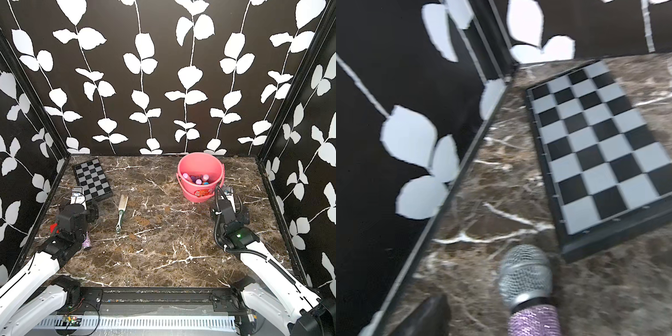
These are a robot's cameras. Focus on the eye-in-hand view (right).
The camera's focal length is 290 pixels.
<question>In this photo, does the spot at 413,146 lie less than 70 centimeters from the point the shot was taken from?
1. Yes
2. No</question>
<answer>1.</answer>
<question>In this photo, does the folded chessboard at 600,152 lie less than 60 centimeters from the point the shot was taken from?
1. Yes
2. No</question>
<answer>1.</answer>
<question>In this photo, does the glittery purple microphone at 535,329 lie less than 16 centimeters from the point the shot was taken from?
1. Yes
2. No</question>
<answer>2.</answer>
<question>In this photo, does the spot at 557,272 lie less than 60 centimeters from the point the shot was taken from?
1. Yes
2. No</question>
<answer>1.</answer>
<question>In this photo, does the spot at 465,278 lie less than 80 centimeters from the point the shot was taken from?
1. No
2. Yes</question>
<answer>2.</answer>
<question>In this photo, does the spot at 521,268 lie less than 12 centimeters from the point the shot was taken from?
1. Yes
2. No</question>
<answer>2.</answer>
